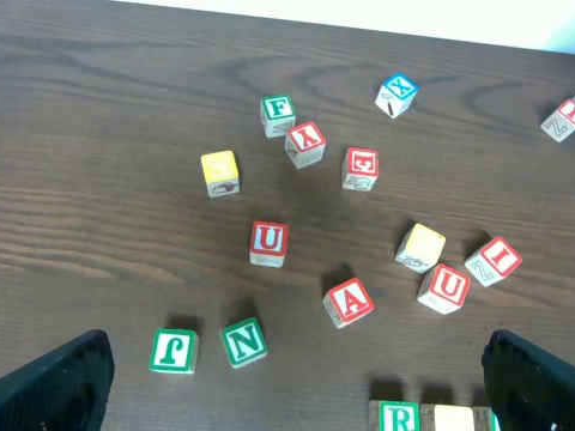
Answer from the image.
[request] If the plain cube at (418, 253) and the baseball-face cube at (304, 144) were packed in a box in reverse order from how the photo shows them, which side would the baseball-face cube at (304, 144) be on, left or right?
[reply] Right
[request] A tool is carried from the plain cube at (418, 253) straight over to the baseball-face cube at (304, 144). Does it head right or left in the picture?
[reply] Left
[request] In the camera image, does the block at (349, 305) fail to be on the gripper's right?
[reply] No
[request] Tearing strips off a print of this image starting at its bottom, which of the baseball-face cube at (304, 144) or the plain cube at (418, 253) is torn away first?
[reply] The plain cube
